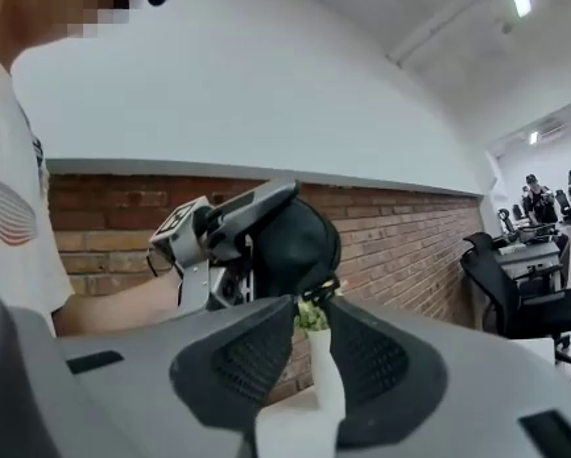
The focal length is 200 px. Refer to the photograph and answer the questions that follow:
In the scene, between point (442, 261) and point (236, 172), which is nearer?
point (236, 172)

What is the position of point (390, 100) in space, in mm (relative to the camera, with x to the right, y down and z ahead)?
(689, -844, 1035)

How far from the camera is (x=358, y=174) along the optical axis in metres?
0.713

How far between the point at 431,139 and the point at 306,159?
133.4 cm

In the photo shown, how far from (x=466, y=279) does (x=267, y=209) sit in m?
1.955

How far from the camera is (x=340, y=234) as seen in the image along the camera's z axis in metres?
0.799

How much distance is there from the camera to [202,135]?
48.4cm

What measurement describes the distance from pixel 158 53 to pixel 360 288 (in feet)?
3.720

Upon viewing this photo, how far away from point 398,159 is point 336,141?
1.440ft

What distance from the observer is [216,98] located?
518 millimetres

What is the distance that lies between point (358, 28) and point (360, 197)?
1724 millimetres

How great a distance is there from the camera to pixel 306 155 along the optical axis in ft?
2.036

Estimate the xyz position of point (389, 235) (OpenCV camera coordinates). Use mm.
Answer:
(528, 45, 936)

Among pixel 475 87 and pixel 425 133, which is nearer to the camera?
pixel 425 133

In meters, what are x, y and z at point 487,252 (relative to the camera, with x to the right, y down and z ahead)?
(1.515, 0.244, 1.081)

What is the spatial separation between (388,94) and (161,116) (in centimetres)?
134.6

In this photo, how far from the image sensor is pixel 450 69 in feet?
5.009

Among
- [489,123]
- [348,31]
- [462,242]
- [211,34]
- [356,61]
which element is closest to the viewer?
[211,34]

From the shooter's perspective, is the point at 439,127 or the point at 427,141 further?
the point at 439,127

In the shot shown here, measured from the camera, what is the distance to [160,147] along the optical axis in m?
0.432

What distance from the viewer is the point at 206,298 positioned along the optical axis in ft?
0.521

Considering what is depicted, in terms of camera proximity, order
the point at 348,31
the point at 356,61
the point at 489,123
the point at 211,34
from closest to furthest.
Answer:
the point at 211,34
the point at 356,61
the point at 348,31
the point at 489,123

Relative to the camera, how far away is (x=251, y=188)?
66.3cm
